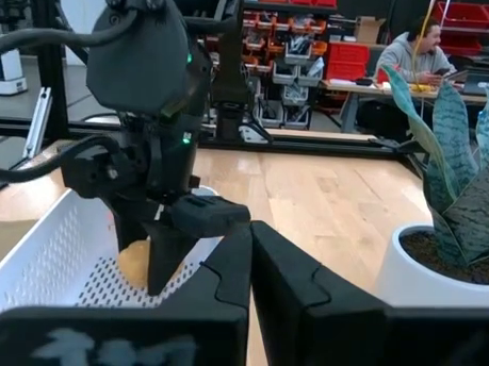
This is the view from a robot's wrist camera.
**After a left-right mirror of this image, would the part of the container at pixel (58, 270) sit in the left or right half?**
right

**Of right or left, which half of the picture lacks the part of the container at pixel (58, 270)?**
right

